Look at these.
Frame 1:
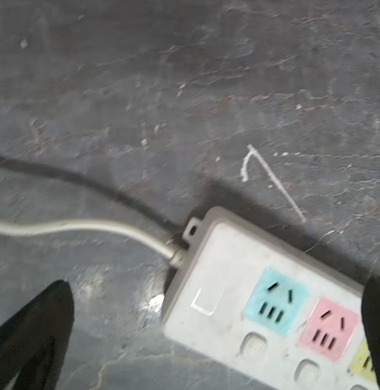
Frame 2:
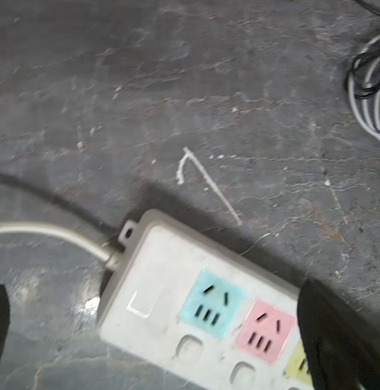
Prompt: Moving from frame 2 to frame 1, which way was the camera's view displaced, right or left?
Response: Left

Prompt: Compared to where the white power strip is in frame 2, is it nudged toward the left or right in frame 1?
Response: Right

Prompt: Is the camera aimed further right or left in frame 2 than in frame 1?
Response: Right

